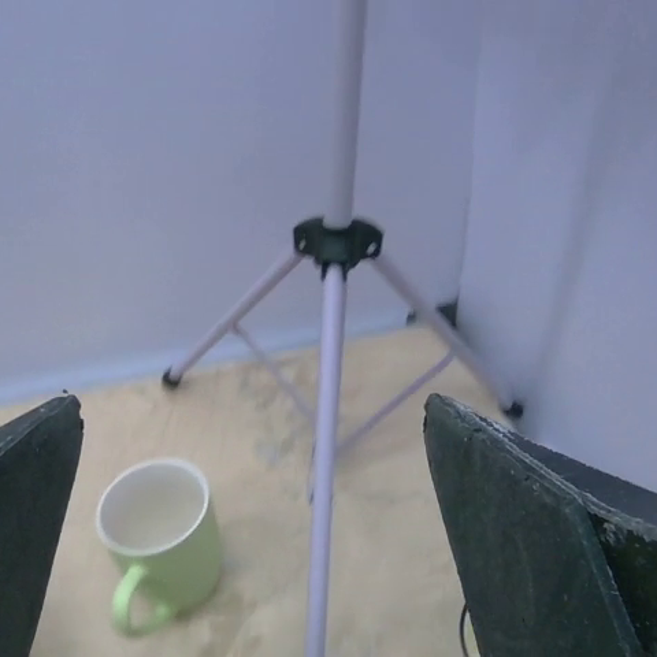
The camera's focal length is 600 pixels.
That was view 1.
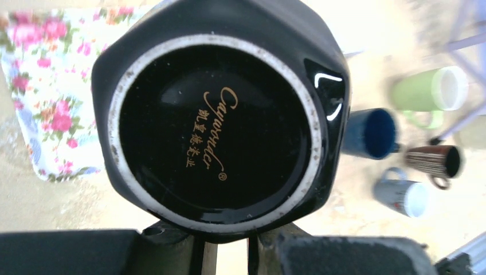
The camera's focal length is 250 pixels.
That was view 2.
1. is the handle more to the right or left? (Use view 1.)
left
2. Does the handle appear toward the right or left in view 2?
right
